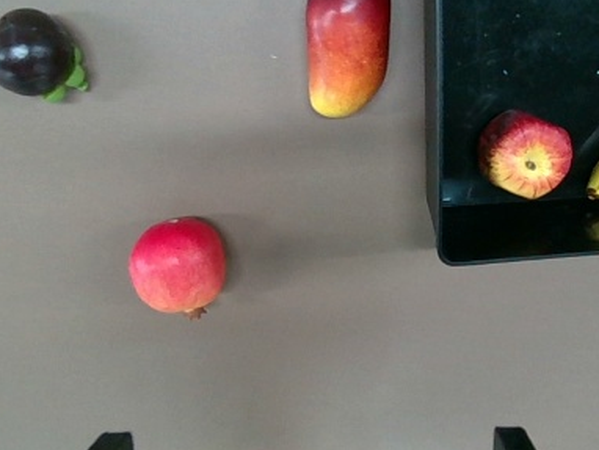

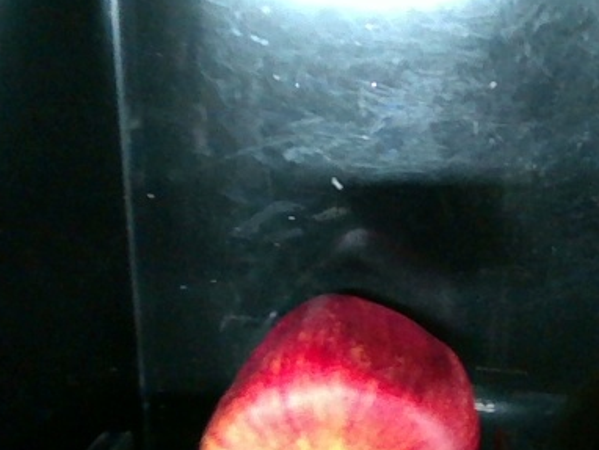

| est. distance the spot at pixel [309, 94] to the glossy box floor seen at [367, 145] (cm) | 2.2 |
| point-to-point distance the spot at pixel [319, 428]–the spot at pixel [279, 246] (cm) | 7.0 |
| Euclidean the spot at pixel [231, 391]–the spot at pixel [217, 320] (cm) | 5.5 |
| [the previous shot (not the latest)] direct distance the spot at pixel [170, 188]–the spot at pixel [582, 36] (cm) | 37.1 |
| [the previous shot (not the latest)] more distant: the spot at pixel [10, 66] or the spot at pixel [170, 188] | spot at pixel [170, 188] |
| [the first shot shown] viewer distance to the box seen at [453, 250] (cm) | 45.9 |
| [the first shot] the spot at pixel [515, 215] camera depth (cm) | 51.3 |
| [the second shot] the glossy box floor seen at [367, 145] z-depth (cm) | 17.6 |
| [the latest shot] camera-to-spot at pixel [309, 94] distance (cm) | 17.5 |
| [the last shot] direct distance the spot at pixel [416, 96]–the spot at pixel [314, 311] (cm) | 6.7 |
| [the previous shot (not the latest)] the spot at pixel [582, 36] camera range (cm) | 48.1 |
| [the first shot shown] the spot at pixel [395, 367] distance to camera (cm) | 60.0 |
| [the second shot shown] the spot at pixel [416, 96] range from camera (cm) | 17.0 |
